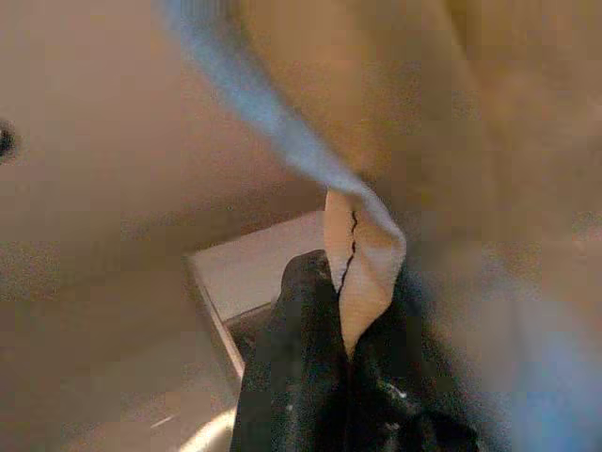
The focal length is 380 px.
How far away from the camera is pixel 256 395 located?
0.058 m

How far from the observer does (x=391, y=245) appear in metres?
0.063

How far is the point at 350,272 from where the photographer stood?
6.5cm

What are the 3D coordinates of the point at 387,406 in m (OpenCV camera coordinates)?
(0.012, 0.026, 0.055)

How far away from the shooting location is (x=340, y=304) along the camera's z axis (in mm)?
65

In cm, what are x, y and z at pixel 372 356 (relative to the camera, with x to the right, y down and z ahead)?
(1.1, 2.0, 5.8)

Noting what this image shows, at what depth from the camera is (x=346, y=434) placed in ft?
0.196

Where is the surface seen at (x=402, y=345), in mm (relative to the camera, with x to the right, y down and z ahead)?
(16, 18, 59)

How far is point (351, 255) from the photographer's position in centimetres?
6.5

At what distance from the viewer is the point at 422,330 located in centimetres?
6.2

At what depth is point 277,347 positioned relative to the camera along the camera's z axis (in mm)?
60

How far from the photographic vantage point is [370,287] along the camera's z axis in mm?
64
